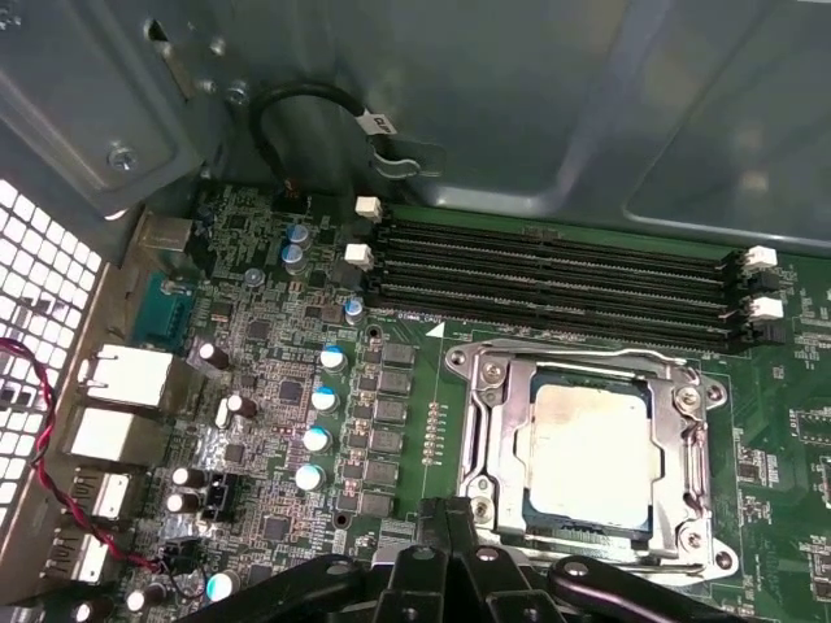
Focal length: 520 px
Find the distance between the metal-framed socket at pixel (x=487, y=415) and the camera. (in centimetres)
Close to 17.9 centimetres.
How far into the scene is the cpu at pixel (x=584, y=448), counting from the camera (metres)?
The cpu at pixel (x=584, y=448) sits about 0.173 metres away.
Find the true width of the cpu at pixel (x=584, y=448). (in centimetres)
Best guess: 4.9 centimetres.
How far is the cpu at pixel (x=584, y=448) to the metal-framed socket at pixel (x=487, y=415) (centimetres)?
Approximately 3.4 centimetres.
